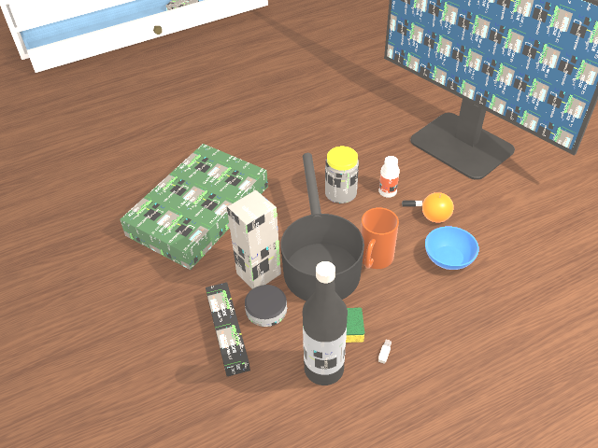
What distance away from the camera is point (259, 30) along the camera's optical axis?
2036 mm

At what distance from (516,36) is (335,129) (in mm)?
517

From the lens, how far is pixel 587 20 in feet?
3.957

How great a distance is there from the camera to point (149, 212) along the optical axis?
4.637ft

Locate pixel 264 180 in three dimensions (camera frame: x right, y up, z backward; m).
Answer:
(-0.082, 0.104, -1.514)

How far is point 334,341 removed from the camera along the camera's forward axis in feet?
3.515

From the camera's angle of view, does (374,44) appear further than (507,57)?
Yes

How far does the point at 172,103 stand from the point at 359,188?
62.0 cm

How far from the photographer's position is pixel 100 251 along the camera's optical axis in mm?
1413

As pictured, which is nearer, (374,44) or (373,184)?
(373,184)

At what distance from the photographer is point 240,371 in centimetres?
119.2

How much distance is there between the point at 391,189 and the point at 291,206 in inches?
9.45

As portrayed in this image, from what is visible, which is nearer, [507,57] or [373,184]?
[507,57]

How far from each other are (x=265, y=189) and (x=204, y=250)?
0.791 feet

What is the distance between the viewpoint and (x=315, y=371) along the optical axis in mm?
1148

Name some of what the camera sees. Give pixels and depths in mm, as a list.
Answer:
- box (255, 239): 1220 mm
- bottle (389, 177): 1463 mm

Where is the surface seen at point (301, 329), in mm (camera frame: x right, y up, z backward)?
(5, -210, -1264)

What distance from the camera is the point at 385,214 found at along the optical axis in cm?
133.8
